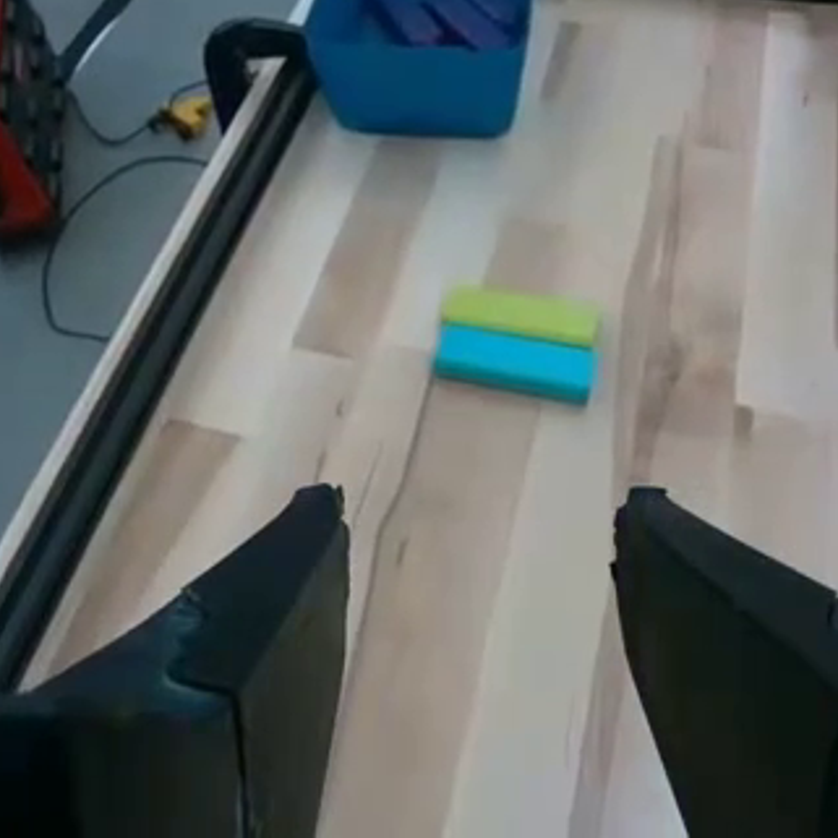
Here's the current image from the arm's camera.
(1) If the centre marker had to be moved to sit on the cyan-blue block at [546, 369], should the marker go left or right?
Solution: Right.
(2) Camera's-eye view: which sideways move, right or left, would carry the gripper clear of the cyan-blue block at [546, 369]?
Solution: Left.
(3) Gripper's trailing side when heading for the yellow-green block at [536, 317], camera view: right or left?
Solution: Left.
